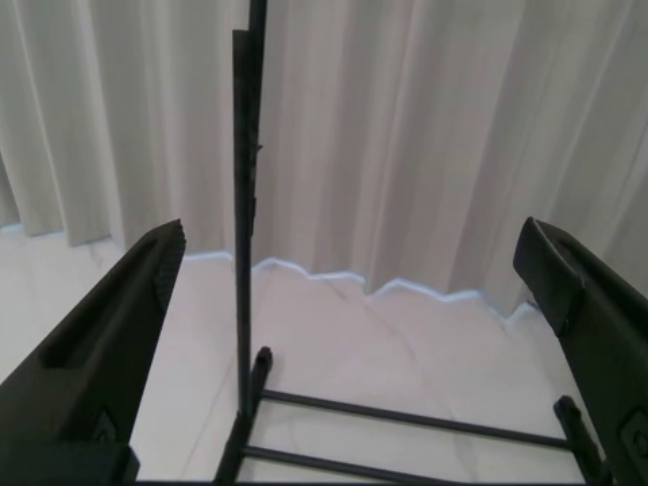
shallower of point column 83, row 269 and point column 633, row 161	point column 633, row 161
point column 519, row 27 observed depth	100.5 cm
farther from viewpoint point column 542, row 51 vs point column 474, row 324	point column 474, row 324
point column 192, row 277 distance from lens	133.4 cm
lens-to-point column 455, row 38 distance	105.0 cm
